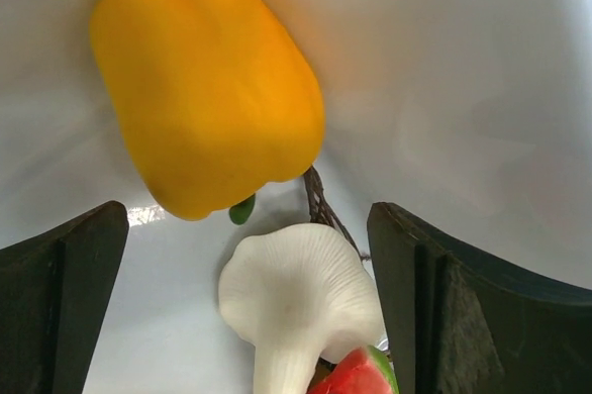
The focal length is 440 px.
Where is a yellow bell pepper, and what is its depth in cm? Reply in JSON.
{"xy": [214, 89], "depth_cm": 14.2}
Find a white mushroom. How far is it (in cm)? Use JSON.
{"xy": [297, 290], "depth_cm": 19.3}
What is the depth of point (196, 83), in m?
0.140
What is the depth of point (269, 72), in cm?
14.9
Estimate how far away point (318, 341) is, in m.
0.186
